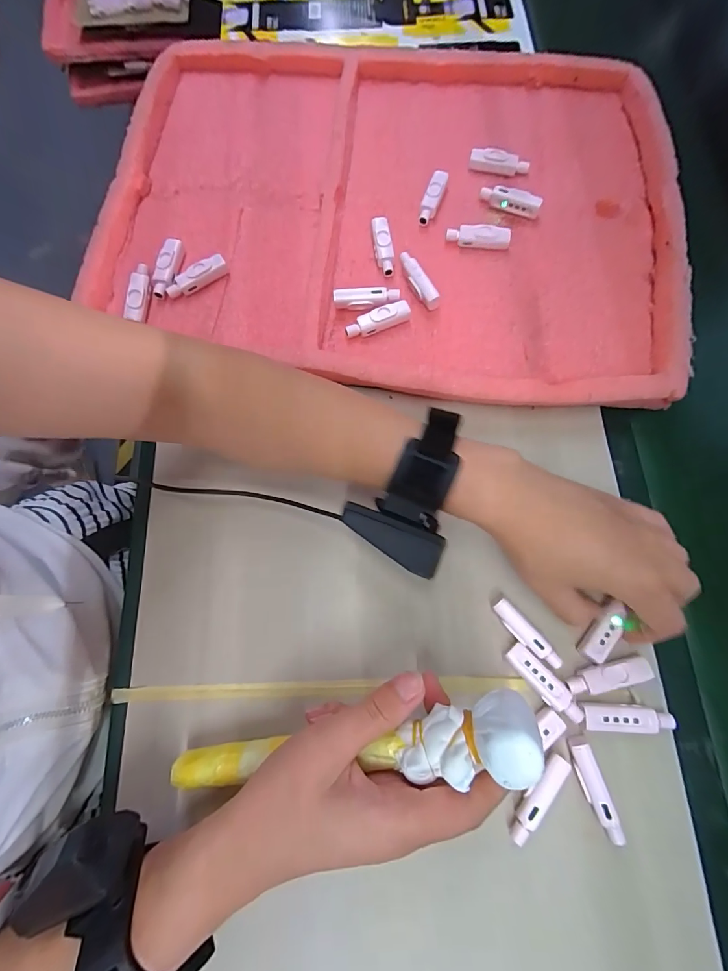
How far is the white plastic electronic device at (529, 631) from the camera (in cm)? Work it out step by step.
Edge pixels: (494, 602), (559, 668)
Physical size ≈ 6.5 cm
Size in the image = √((559 − 494)² + (668 − 602)²) = 93 px
Focal length ≈ 390 px
Depth = focal length × physical size ÷ size in the image = 390 × 6.5 ÷ 93 = 27.3 cm
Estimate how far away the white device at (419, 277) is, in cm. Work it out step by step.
Edge pixels: (400, 254), (437, 307)
Physical size ≈ 5.6 cm
Size in the image = √((437 − 400)² + (307 − 254)²) = 65 px
Depth = focal length × physical size ÷ size in the image = 390 × 5.6 ÷ 65 = 33.6 cm
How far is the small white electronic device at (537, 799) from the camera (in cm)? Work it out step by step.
Edge pixels: (564, 758), (513, 841)
Physical size ≈ 6.1 cm
Size in the image = √((564 − 513)² + (841 − 758)²) = 97 px
Depth = focal length × physical size ÷ size in the image = 390 × 6.1 ÷ 97 = 24.5 cm
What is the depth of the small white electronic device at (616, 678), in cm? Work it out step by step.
Edge pixels: (568, 686), (651, 666)
Physical size ≈ 5.7 cm
Size in the image = √((651 − 568)² + (686 − 666)²) = 85 px
Depth = focal length × physical size ÷ size in the image = 390 × 5.7 ÷ 85 = 26.2 cm
